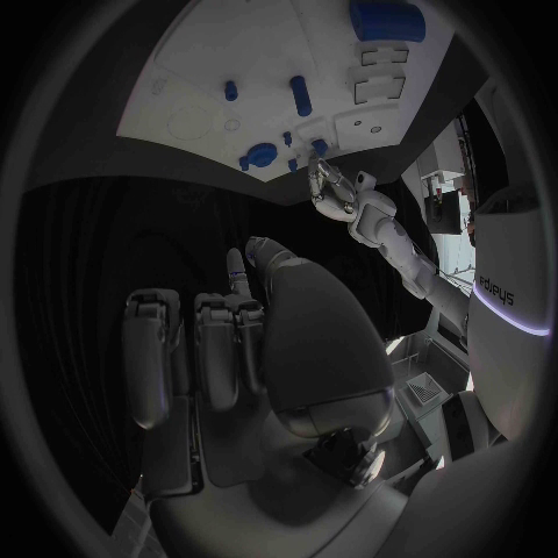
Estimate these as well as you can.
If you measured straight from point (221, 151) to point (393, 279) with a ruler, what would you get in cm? approx. 145.6 centimetres
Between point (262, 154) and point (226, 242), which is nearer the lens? point (262, 154)
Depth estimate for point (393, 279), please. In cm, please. approx. 113.8 centimetres
